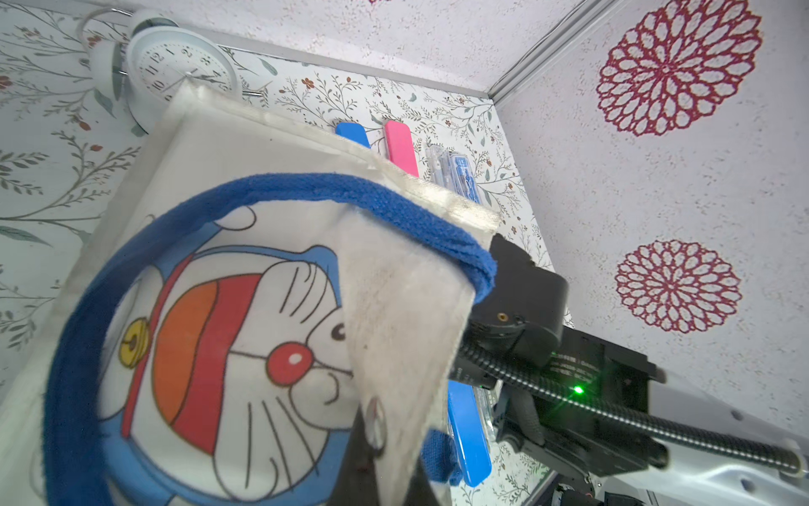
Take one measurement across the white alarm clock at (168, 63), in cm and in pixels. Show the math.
Actual span ≈ 10.3 cm
Edges: (129, 110), (195, 32)
Span in the image = √((195 - 129)² + (110 - 32)²) = 102 px
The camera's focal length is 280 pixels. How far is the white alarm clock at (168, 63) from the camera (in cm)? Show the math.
Depth = focal length × actual span / span in the image = 280 × 10.3 / 102 = 28.3 cm
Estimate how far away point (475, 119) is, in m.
0.633
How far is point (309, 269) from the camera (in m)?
0.148
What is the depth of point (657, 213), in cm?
55.1
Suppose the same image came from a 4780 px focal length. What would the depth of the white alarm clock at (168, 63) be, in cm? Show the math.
Depth = focal length × actual span / span in the image = 4780 × 10.3 / 102 = 482.7 cm
